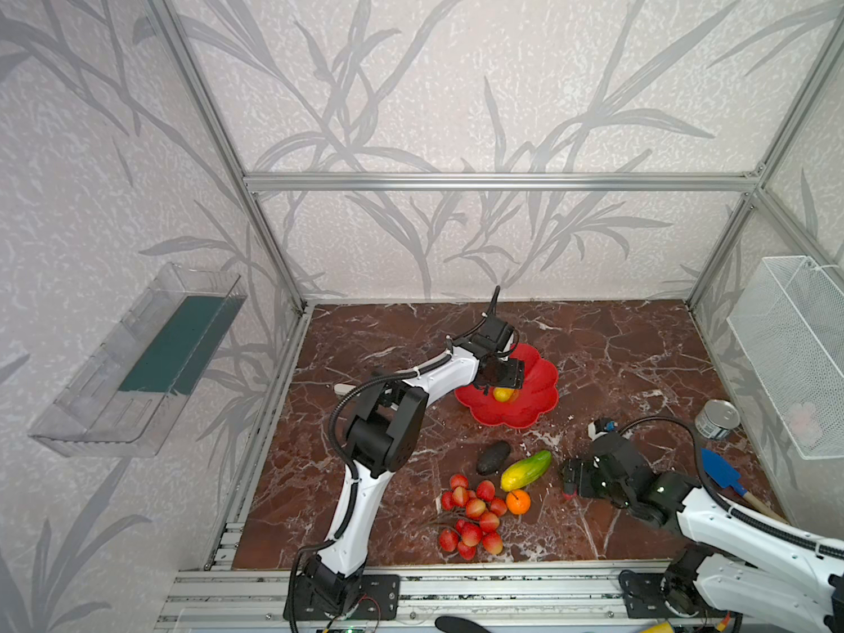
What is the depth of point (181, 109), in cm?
78.8
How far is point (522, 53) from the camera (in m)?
0.788
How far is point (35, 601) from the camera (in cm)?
53.8
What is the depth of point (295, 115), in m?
0.867
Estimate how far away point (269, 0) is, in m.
0.723
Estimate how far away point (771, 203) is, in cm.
93.3
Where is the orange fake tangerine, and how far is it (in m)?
(519, 502), 0.839 m
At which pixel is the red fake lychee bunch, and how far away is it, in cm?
(479, 513), 79.1 cm
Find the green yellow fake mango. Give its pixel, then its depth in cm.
(515, 477), 85.8 cm
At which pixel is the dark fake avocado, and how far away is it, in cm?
(494, 457), 87.9 cm
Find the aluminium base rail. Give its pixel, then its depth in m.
(554, 595), 0.770 m
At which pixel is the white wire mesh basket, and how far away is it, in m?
(824, 393), 0.792 m
